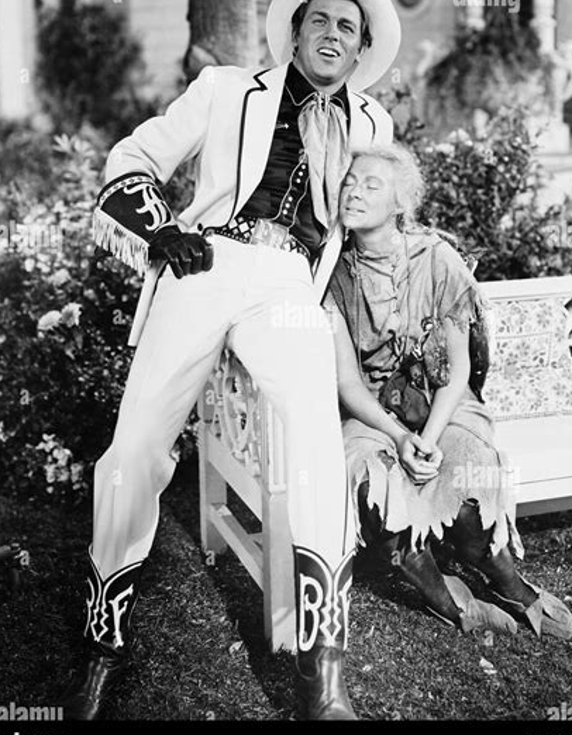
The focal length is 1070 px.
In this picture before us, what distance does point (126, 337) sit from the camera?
4.44 m

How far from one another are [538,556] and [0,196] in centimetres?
340

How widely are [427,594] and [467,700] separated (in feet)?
1.36

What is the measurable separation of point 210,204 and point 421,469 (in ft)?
3.31

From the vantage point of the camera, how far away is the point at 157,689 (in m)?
2.97

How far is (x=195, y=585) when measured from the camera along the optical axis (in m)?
3.58

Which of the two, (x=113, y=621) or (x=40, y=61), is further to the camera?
(x=40, y=61)

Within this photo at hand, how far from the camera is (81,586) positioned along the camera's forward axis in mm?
3580

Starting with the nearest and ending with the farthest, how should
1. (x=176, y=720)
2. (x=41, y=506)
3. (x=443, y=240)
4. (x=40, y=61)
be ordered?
(x=176, y=720) → (x=443, y=240) → (x=41, y=506) → (x=40, y=61)

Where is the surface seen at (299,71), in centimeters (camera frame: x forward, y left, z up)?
(305, -4, 85)

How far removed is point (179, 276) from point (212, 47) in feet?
7.96

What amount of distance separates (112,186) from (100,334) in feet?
5.07

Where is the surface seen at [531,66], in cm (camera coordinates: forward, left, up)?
(770, -179, 219)

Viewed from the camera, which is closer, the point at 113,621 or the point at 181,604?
the point at 113,621

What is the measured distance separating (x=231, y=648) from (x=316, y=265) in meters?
1.15

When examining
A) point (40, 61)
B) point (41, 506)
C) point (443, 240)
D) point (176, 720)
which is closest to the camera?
point (176, 720)

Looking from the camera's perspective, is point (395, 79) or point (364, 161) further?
point (395, 79)

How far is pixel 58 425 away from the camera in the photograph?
14.4 feet

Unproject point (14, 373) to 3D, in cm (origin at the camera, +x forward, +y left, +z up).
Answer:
(443, 112, -3)

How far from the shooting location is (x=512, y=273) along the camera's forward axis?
15.7 ft

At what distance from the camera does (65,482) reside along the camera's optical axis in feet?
14.3

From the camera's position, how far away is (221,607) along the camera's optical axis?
341 centimetres

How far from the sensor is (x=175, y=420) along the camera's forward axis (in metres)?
2.88
